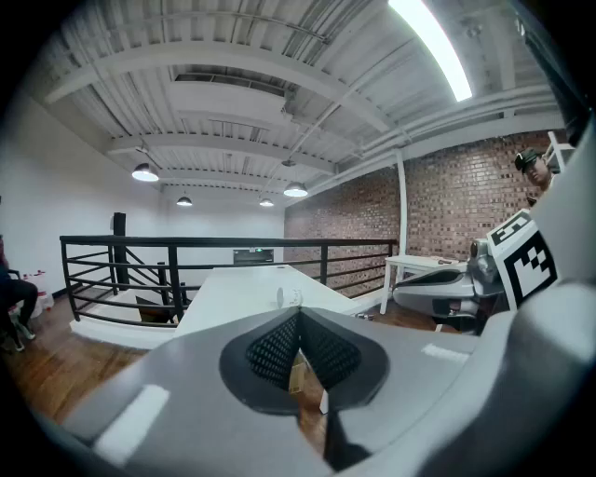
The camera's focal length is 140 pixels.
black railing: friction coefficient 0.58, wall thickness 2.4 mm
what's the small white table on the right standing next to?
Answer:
it's next to the brick wall.
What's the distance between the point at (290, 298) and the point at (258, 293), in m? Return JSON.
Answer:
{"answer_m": 0.20}
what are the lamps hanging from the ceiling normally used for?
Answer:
lighting up the room
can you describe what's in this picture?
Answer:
a fisheye view past a gripper's dark textured fingers shows a long white table, black railings, a brick wall, hanging lights and a person at the right edge.
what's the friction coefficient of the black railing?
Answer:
the black railing's friction coefficient is 0.58.
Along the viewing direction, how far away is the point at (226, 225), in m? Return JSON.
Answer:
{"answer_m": 5.52}
